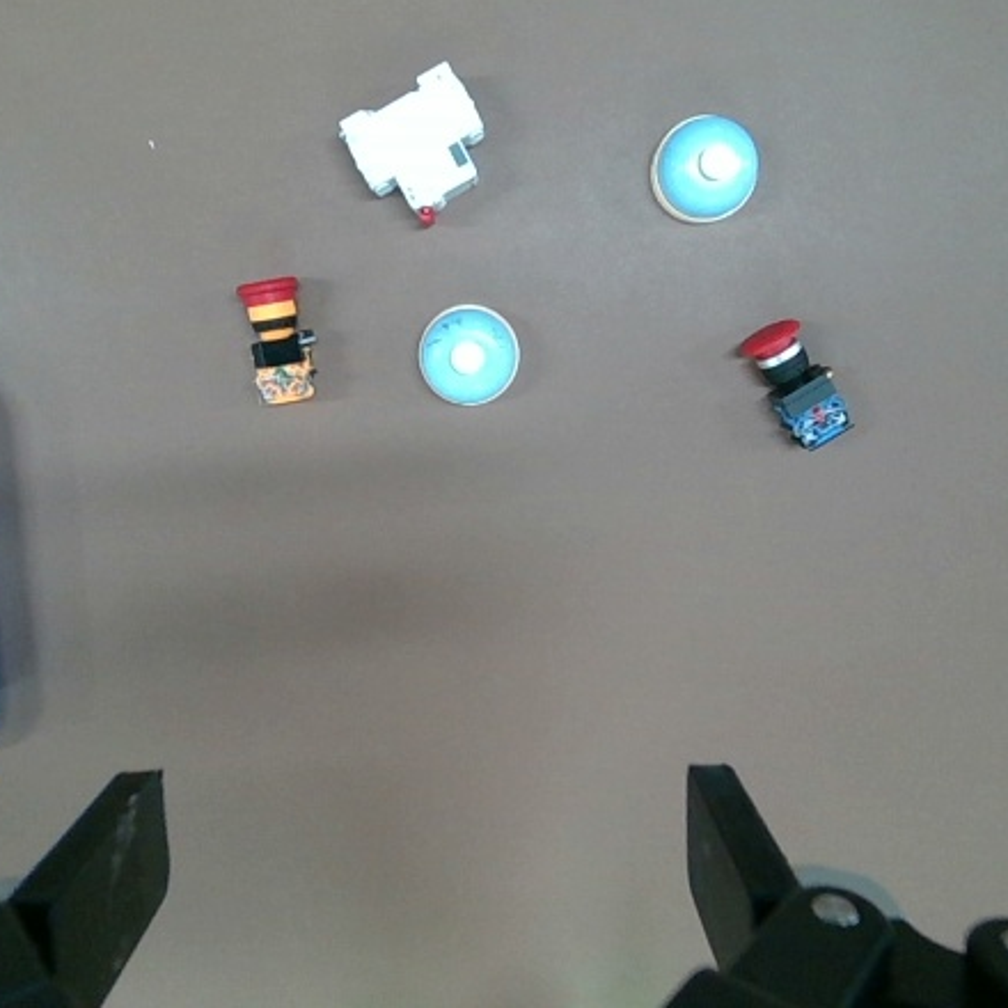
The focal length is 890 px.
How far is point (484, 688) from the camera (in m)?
0.610
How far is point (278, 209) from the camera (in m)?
0.563
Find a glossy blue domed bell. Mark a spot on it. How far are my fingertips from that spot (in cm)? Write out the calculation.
Where the fingertips would meet: at (425, 784), depth ≈ 16.4 cm
Glossy blue domed bell: at (704, 166), depth ≈ 51.5 cm
Ahead = object depth - fingertip depth = 51.5 - 16.4 = 35.1 cm
Right of the fingertips ≈ 13.9 cm
Down from the fingertips ≈ -23.2 cm
Distance = sqrt(ahead^2 + right^2 + down^2) = sqrt(35.1^2 + 13.9^2 + (-23.2)^2) = 44.3 cm
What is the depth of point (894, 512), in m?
0.583
